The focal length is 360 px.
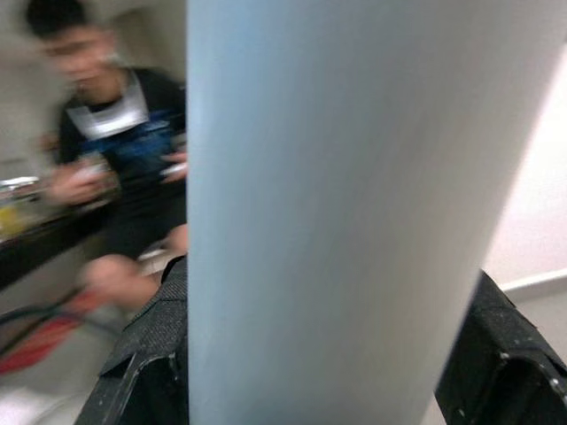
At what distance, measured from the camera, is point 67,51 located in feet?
3.053

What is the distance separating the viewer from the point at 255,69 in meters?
0.044

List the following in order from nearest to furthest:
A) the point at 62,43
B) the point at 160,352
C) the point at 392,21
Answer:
the point at 392,21, the point at 160,352, the point at 62,43

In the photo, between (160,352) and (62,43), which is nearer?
(160,352)

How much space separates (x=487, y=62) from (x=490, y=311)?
4.7 centimetres

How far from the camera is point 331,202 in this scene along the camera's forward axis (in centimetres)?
4.6

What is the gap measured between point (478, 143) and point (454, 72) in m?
0.011

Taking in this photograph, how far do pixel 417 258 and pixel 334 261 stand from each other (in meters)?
0.012

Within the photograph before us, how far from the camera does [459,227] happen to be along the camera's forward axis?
5.2cm

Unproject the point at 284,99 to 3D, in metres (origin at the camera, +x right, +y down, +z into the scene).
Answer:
(0.000, -0.013, 0.044)

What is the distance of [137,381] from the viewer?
0.191 ft

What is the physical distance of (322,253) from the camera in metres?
0.049

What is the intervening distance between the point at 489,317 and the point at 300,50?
2.30 inches

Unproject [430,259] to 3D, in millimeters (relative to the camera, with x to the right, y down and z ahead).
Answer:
(21, 7, 52)

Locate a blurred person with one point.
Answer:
[116, 150]

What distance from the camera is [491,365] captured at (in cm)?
6.2

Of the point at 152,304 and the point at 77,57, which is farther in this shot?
the point at 77,57

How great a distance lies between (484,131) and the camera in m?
0.047
